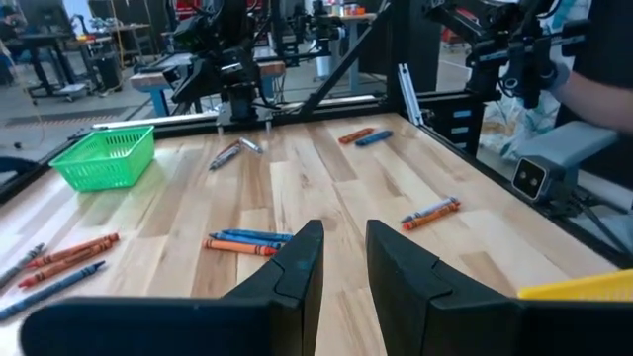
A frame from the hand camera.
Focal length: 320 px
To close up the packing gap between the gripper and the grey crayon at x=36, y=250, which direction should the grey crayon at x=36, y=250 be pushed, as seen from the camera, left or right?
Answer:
Right
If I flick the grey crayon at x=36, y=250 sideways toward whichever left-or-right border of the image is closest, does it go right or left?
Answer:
Left
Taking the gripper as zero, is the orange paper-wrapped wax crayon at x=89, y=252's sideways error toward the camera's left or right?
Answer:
Left
